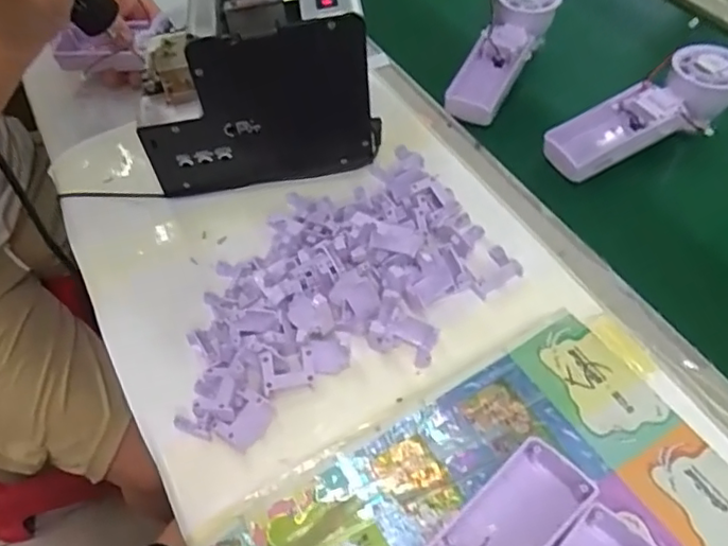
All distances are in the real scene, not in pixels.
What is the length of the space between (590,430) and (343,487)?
0.499 feet

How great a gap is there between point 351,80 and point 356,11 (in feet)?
0.173

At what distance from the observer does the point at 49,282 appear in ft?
2.528

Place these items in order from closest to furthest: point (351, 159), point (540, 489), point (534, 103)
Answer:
point (540, 489), point (351, 159), point (534, 103)

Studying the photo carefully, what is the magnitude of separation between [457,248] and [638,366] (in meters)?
0.138

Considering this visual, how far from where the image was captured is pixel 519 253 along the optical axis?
1.527ft

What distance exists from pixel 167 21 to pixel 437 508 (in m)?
0.481

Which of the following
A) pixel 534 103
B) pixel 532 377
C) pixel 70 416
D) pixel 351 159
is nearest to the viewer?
pixel 532 377

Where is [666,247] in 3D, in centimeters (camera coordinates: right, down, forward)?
(28.5, -2.4, 63.1)

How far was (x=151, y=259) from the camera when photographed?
50.3cm

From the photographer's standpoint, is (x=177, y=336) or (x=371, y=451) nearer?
(x=371, y=451)

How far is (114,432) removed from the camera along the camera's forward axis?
0.638 meters

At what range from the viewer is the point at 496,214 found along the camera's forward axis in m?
0.494

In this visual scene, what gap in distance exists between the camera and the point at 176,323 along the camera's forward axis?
45.6 cm

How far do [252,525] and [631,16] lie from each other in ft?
2.085

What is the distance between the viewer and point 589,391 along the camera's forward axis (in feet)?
1.326

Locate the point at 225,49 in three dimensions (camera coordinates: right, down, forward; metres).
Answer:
(-0.094, -0.152, 0.421)

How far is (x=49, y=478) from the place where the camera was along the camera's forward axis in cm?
95.0

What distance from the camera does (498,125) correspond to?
0.720 m

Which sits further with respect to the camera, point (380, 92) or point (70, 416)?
point (70, 416)

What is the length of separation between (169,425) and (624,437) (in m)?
0.283

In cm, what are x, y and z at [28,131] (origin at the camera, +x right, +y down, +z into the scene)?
(-45.6, -19.2, 81.6)

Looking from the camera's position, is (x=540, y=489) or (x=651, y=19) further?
(x=651, y=19)
